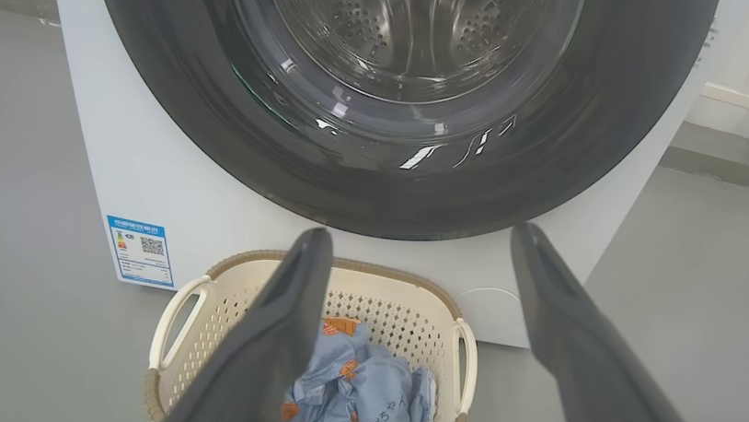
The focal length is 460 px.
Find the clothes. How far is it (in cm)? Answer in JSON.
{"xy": [362, 407], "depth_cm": 45.5}
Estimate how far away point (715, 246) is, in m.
1.014
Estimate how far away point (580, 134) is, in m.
0.408
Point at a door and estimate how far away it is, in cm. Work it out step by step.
Pixel: (654, 19)
Opposite edges: (120, 38), (705, 38)
Apparent span = 705 - 120 = 585 px
Physical span ≈ 47.2 cm
Distance from the camera = focal length · physical span / apparent span = 460 · 47.2 / 585 = 37.1 cm
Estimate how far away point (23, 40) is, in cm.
107.9
